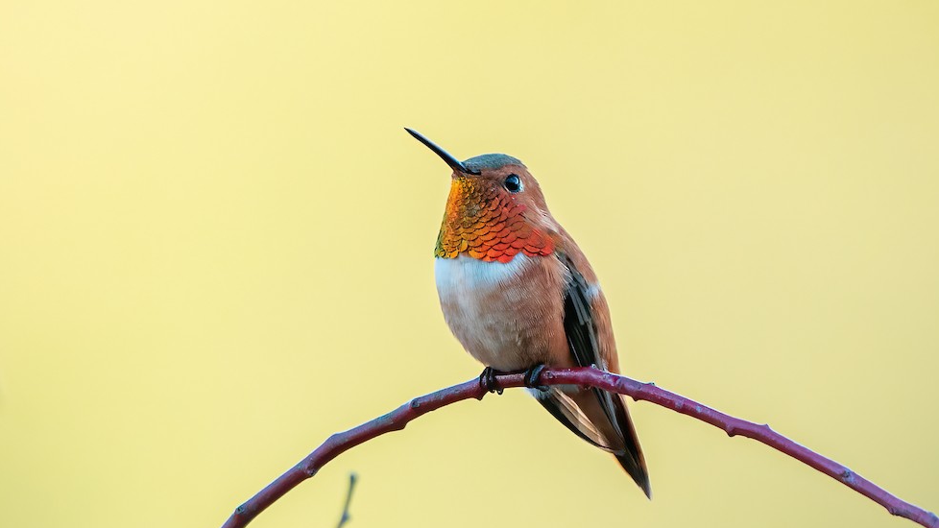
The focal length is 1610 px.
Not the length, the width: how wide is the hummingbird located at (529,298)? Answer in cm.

2.8 cm

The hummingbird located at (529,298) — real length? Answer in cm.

8.0 cm

